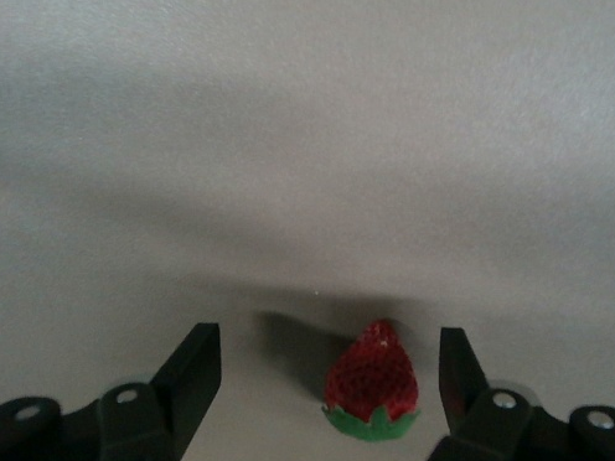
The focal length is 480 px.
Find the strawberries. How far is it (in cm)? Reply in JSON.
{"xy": [375, 384], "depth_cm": 15.6}
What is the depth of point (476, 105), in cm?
16.2
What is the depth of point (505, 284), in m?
0.171
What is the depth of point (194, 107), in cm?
15.9
